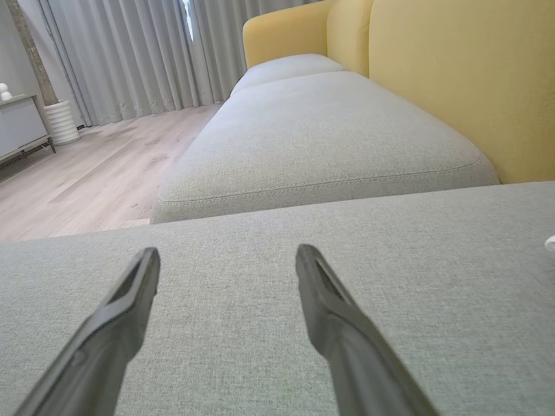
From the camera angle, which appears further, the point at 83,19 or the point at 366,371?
the point at 83,19

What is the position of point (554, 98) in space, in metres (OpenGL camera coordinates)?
(0.341, 0.136, -0.471)

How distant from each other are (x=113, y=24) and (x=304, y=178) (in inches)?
140.15

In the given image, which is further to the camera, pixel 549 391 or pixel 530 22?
pixel 530 22

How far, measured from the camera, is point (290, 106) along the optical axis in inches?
34.73

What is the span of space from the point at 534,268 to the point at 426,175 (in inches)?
11.79

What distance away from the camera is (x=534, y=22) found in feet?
1.585

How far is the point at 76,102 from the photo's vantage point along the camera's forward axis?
3.453 metres

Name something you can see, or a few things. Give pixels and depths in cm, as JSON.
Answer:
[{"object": "yellow backrest", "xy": [504, 59], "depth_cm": 55.0}]

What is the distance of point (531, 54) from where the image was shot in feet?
1.616

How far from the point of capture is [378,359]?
69 mm

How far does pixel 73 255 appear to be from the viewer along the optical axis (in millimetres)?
328

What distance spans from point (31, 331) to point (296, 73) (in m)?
1.601

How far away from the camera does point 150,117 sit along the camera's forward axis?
3336 mm

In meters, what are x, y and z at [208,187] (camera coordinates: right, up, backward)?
(-0.116, 0.034, -0.555)

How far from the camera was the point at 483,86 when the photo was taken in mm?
608

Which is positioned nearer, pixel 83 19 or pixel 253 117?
pixel 253 117

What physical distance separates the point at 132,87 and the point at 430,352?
151.24 inches
